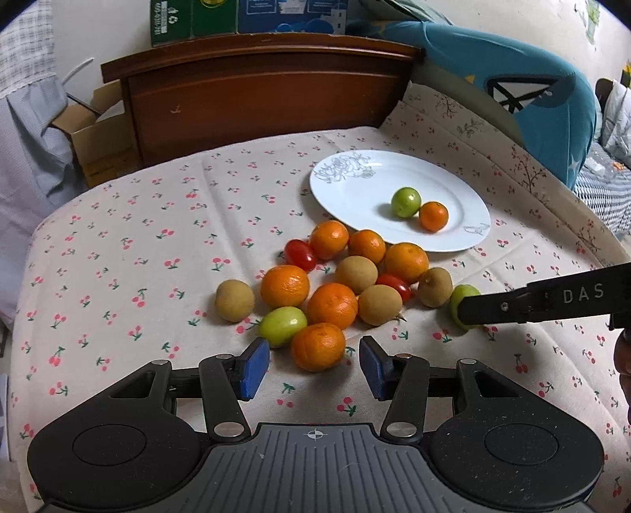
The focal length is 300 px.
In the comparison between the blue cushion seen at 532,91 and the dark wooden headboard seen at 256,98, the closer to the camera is the blue cushion.
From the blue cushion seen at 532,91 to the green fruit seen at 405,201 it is 244 mm.
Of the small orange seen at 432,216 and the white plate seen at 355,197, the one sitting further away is the white plate.
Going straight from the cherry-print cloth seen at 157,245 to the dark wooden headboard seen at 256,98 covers 266 mm.
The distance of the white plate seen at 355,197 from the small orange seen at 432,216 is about 86 mm.
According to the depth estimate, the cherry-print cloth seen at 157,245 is 241 mm from the camera.
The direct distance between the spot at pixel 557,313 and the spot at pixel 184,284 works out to 241 mm.
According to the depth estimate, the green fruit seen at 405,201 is 268 mm from the camera.
